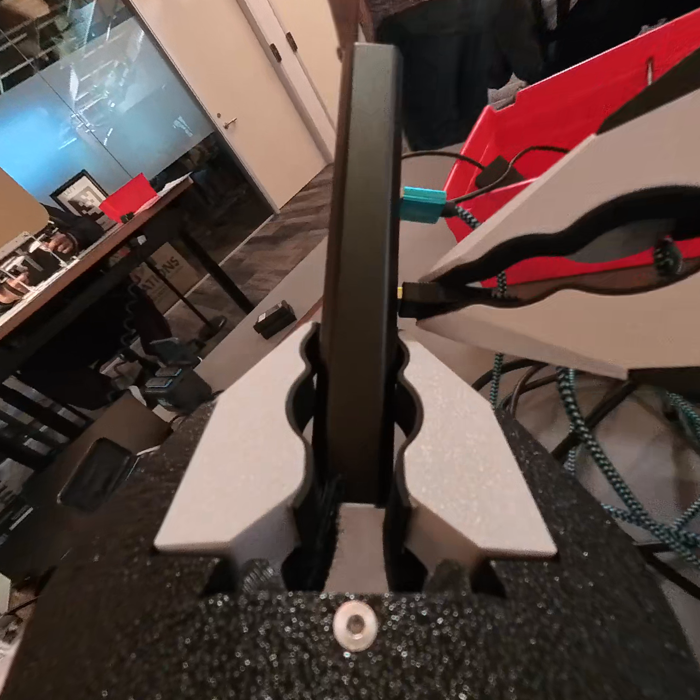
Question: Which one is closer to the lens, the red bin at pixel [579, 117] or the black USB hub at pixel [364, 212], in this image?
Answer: The black USB hub

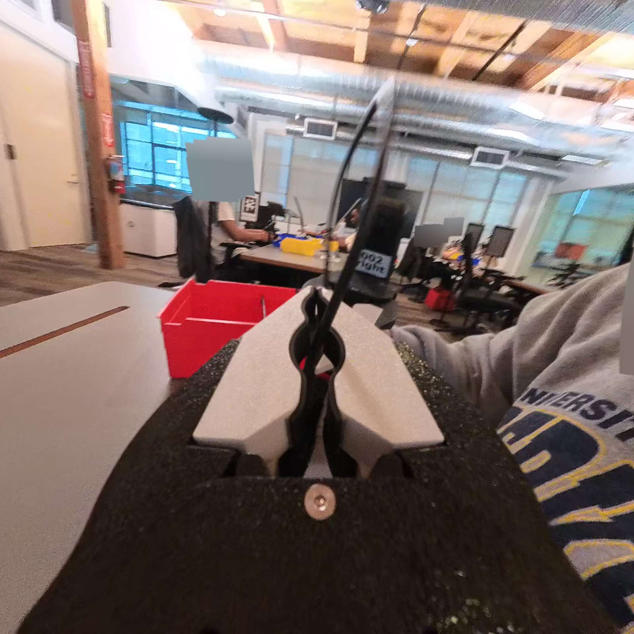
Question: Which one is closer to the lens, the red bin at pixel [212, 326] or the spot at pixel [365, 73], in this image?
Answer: The red bin at pixel [212, 326]

